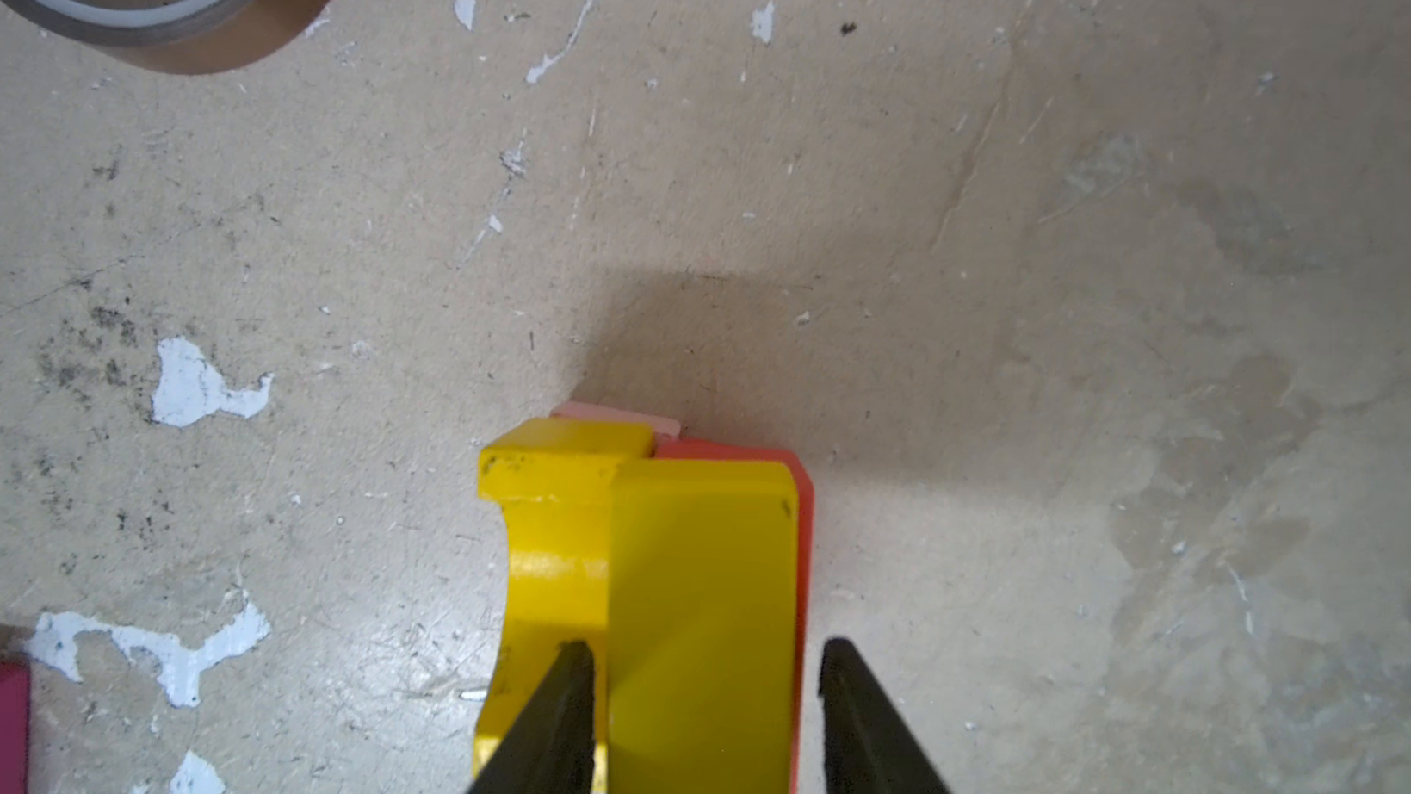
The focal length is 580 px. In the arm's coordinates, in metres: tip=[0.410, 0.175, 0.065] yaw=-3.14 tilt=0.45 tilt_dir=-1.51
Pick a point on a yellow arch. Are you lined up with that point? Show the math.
Yellow arch: pixel (546, 539)
Where the gripper would land: (697, 678)
Offset right in the picture ≈ -0.030 m
Offset up in the picture ≈ 0.015 m
Picture right, in the arm's axes = (cos(yaw), sin(yaw)) = (cos(-3.14), sin(-3.14)) = (-1.000, -0.002)
Picture up, in the arm's axes = (-sin(yaw), cos(yaw)) = (0.002, -1.000)
Move = offset right · picture right + offset up · picture up = -0.030 · (-1.000, -0.002) + 0.015 · (0.002, -1.000) = (0.030, -0.015) m
Target = tip + move = (0.410, 0.175) + (0.030, -0.015) = (0.440, 0.160) m
Length of the move = √(0.030² + (-0.015)²) = 0.034 m
Lined up (within 0.02 m)? 0.034 ≥ 0.02, so no
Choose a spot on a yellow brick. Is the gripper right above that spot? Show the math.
Yellow brick: pixel (702, 566)
Where the gripper would land: (697, 678)
Offset right in the picture ≈ 0.001 m
Offset up in the picture ≈ 0.020 m
Picture right, in the arm's axes = (cos(yaw), sin(yaw)) = (cos(-3.14), sin(-3.14)) = (-1.000, -0.002)
Picture up, in the arm's axes = (-sin(yaw), cos(yaw)) = (0.002, -1.000)
Move = offset right · picture right + offset up · picture up = 0.001 · (-1.000, -0.002) + 0.020 · (0.002, -1.000) = (-0.001, -0.020) m
Target = tip + move = (0.410, 0.175) + (-0.001, -0.020) = (0.409, 0.155) m
Length of the move = √((-0.001)² + (-0.020)²) = 0.02002 m
Lined up (within 0.02 m)? 0.02002 ≥ 0.02, so no
